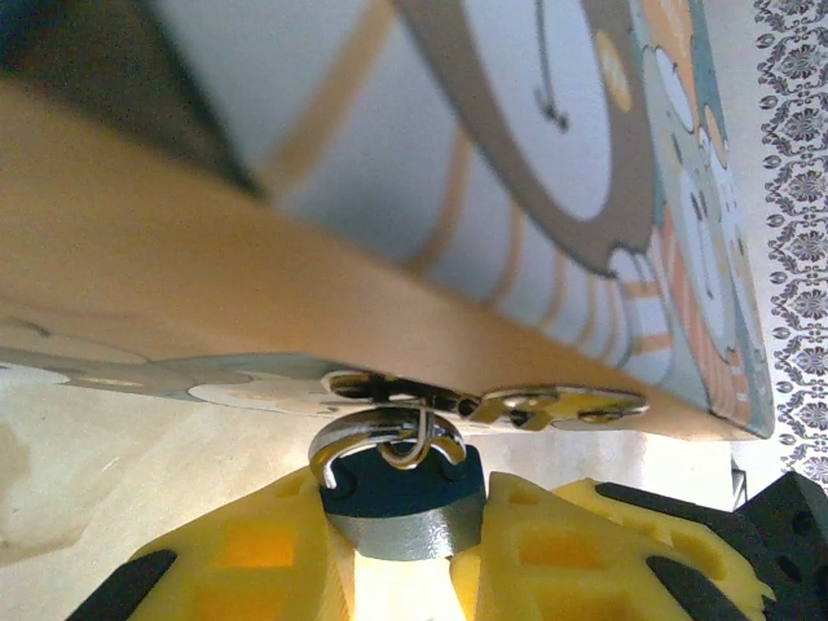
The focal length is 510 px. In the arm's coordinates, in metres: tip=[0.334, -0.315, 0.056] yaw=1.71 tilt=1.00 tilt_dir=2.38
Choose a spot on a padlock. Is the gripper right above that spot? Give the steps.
Padlock: pixel (395, 489)
Where the gripper would land: (279, 471)
Offset right in the picture ≈ -0.014 m (as if seen from straight overhead; perspective puts the point's pixel right of the landing spot)
Offset up in the picture ≈ 0.006 m (as if seen from straight overhead; perspective puts the point's pixel below the landing spot)
Picture right, in the arm's axes = (cos(yaw), sin(yaw)) = (cos(1.71), sin(1.71)) = (-0.139, 0.990)
Picture up, in the arm's axes = (-sin(yaw), cos(yaw)) = (-0.990, -0.139)
Move = offset right * picture right + offset up * picture up = -0.014 * (-0.139, 0.990) + 0.006 * (-0.990, -0.139) = (-0.004, -0.015) m
Target = tip + move = (0.334, -0.315) + (-0.004, -0.015) = (0.330, -0.330) m
Distance to move = sqrt((-0.004)^2 + (-0.015)^2) = 0.016 m
Lined up (within 0.02 m)? 0.016 < 0.02, so yes
